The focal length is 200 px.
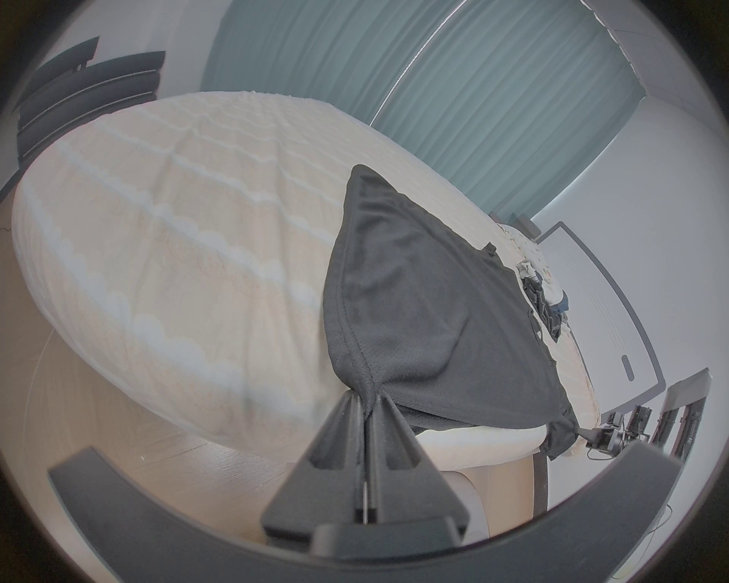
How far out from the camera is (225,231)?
132 mm

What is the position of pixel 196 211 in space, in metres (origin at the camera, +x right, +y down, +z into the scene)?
(-0.138, -0.066, 0.125)

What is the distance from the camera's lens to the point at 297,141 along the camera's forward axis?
0.303 meters

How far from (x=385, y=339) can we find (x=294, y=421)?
0.085m

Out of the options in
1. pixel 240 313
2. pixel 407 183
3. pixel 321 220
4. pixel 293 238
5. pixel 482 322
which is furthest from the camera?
pixel 407 183

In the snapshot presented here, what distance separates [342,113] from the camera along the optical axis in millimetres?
850

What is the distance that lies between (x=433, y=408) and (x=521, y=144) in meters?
2.076

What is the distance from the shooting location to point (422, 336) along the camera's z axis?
171mm

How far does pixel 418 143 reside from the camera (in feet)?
4.236

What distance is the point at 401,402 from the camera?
12.4cm

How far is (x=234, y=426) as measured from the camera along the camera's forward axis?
9.0cm

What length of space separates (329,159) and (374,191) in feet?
0.384

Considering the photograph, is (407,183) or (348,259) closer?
(348,259)

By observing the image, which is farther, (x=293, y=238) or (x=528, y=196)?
(x=528, y=196)

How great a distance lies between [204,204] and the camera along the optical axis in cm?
13.2

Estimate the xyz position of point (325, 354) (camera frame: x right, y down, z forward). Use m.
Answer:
(-0.026, 0.042, 0.127)

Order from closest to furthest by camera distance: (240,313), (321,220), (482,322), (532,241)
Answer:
(240,313) < (321,220) < (482,322) < (532,241)

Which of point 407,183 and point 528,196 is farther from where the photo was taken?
point 528,196

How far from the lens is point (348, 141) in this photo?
463 millimetres

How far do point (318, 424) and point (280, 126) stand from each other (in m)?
0.487

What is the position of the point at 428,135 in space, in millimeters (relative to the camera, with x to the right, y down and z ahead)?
(494, -1207, 1236)

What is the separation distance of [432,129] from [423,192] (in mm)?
1231

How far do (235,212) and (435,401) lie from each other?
233 millimetres
